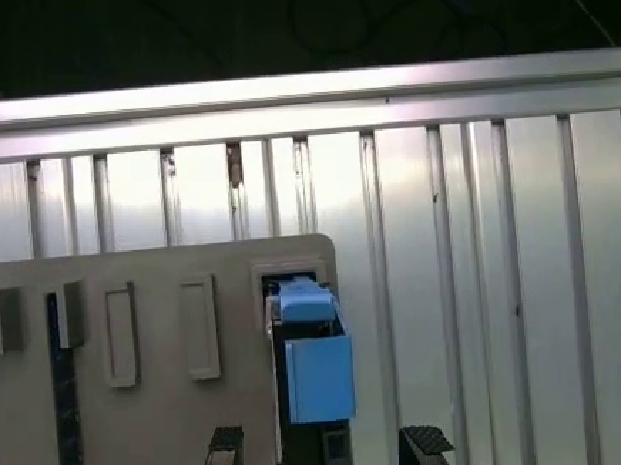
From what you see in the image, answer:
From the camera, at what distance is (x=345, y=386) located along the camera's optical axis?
17.7 cm

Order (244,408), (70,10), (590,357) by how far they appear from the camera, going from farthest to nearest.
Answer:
1. (70,10)
2. (590,357)
3. (244,408)

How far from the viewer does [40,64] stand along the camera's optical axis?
1154 mm

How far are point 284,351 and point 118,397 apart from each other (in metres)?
0.18

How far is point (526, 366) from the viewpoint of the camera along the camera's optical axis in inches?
13.52

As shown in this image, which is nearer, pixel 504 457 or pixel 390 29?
pixel 504 457

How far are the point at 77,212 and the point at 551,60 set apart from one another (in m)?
0.30

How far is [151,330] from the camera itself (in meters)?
0.32

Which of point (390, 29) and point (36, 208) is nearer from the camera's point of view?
point (36, 208)

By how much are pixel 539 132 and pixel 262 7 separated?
953 mm

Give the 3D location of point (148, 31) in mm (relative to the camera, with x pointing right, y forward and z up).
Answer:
(-338, 1164, 419)

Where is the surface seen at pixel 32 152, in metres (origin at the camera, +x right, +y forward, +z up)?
(-0.167, 0.330, 0.048)

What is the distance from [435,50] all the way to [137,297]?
1035mm

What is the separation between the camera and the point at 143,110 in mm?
333

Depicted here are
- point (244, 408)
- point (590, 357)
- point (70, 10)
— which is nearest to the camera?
point (244, 408)

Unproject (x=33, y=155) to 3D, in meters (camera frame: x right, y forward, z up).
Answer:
(-0.166, 0.331, 0.046)

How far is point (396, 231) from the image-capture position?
34.1cm

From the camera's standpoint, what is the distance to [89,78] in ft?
3.81

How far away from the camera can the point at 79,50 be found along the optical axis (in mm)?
1158

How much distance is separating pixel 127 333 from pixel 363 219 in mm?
152

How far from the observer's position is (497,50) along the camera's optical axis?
1207 millimetres

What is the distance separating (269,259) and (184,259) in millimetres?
49
